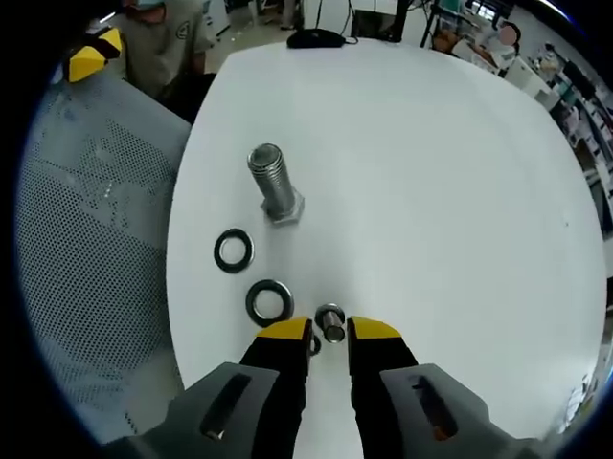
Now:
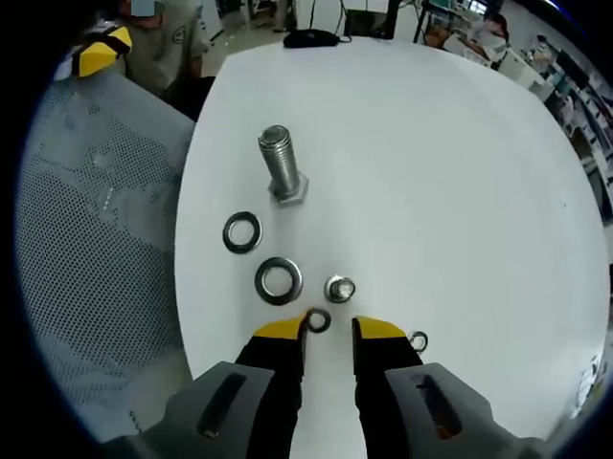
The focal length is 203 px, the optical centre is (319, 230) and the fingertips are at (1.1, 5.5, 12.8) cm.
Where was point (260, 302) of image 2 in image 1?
[251, 323]
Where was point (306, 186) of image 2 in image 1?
[301, 206]
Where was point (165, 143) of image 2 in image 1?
[160, 147]
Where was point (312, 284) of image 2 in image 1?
[305, 306]
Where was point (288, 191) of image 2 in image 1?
[282, 212]
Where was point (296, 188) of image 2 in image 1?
[290, 209]
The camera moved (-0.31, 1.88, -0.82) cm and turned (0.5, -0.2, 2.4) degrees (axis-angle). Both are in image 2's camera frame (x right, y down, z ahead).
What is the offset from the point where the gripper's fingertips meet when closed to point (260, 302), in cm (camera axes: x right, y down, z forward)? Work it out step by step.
In image 1: (251, 323)
Lens distortion: too large to triangulate
Depth ≈ 14.4 cm
Right of the camera ≈ -4.5 cm
Down from the camera ≈ 5.5 cm
Offset = (right, down, depth) - fingertips = (-4.5, 5.5, 14.4) - (1.1, 5.5, 12.8) = (-5.6, 0.0, 1.6) cm
Between the fingers? no
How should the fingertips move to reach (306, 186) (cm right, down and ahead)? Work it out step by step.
In image 1: (301, 206)
Lens distortion: small
With the camera's turn undone = (301, 206) rotated by (-0.5, 0.2, -2.4) degrees = (301, 209)
Disparity in y = 209 - 186 = 23 px
Pixels from centre = 209 - 230 = -21 px
Depth = (focal length * move down - pixels from centre * move ahead) / disparity = (203 * 1.88 - (-21) * (-0.82)) / 23 = (381.64 - 17.22) / 23 = 364.42 / 23 = 15.8 cm
Right of the camera = (x - centre x) * depth / focal length = (306 - 319) * 15.8 / 203 = -1.0 cm
Down from the camera = (y - centre y) * depth / focal length = (186 - 230) * 15.8 / 203 = -3.4 cm
Offset = (right, down, depth) - fingertips = (-1.0, -3.4, 15.8) - (1.1, 5.5, 12.8) = (-2.1, -8.9, 3.0) cm
Between the fingers? no
